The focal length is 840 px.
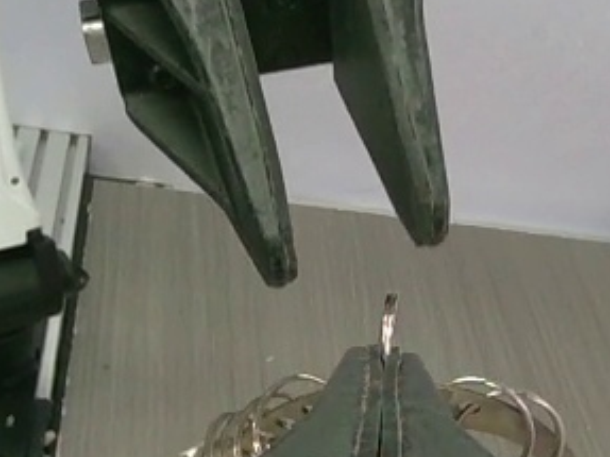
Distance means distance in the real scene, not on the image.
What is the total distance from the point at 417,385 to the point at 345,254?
0.764 metres

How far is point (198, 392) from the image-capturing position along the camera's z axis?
2.327 ft

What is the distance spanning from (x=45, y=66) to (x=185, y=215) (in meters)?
0.200

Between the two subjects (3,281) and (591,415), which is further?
(591,415)

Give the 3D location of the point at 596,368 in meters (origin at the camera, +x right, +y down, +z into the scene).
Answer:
(0.302, 0.145, 0.834)

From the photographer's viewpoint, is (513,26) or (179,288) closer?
(179,288)

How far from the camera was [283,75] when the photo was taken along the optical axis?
87.8 cm

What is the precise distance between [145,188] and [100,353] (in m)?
0.226

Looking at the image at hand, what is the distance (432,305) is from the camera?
2.794 ft

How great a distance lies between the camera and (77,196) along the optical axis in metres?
0.852

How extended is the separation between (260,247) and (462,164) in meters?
0.850

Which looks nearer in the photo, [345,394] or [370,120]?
[345,394]

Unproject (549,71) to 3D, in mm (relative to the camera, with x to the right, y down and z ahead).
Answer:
(269, -173, 902)

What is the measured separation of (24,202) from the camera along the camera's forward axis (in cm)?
57.3

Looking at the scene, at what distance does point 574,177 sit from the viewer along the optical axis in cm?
100.6

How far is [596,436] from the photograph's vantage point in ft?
2.504

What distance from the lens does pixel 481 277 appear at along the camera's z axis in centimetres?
90.1

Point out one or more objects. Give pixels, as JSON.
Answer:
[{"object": "keyring", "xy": [390, 315]}]
